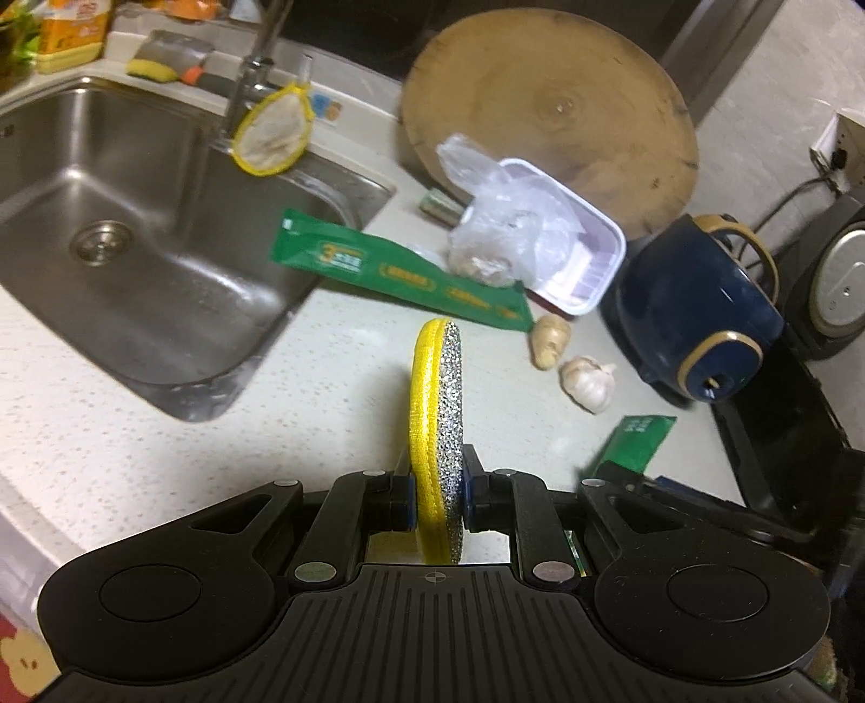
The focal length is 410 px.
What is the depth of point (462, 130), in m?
0.452
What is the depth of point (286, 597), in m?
0.055
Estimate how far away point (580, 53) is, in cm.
38.7
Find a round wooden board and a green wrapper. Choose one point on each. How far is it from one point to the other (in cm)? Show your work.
Round wooden board: pixel (551, 88), depth ≈ 41.3 cm
Green wrapper: pixel (338, 252), depth ≈ 26.6 cm
Difference across the image ≈ 34.1 cm
Depth difference = 41.3 - 26.6 = 14.7 cm
Distance = √(difference across the image² + depth difference²) = √(34.1² + 14.7²) = 37.1 cm
